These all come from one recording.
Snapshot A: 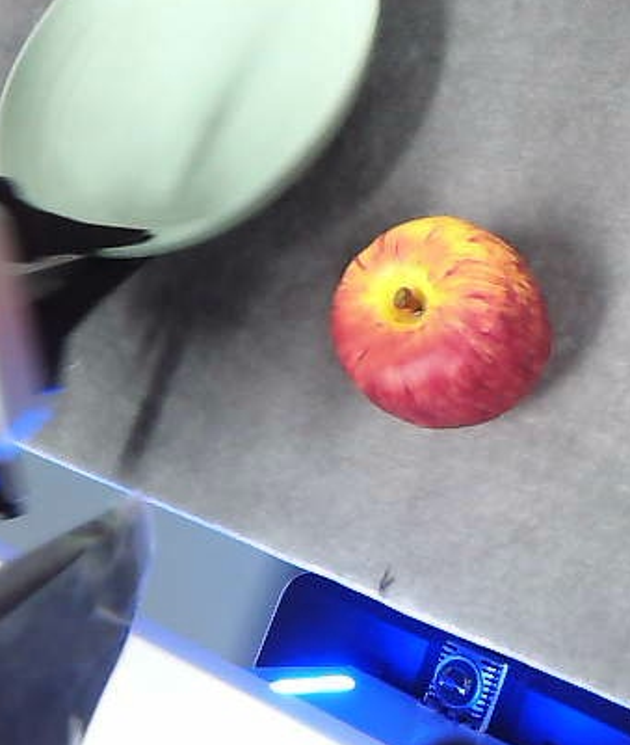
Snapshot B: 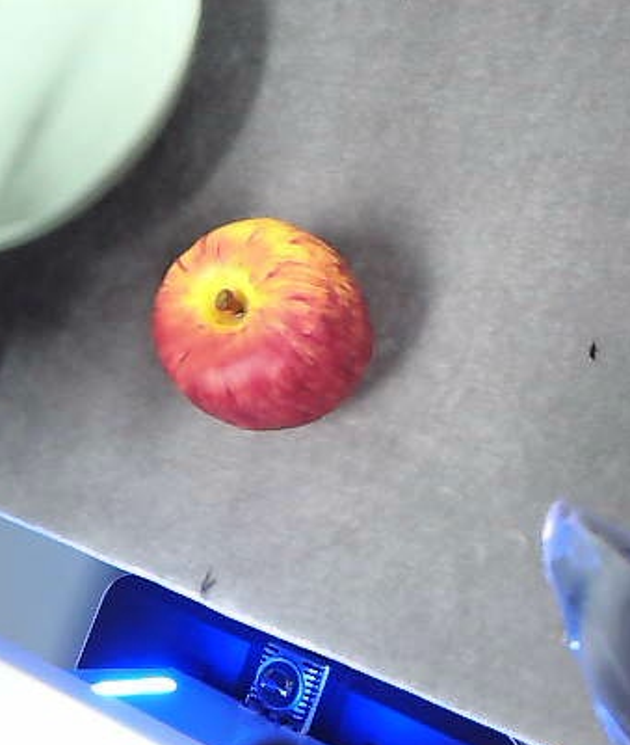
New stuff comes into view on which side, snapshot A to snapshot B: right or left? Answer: right
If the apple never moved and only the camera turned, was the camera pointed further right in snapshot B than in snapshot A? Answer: yes
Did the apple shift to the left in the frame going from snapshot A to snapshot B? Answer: yes
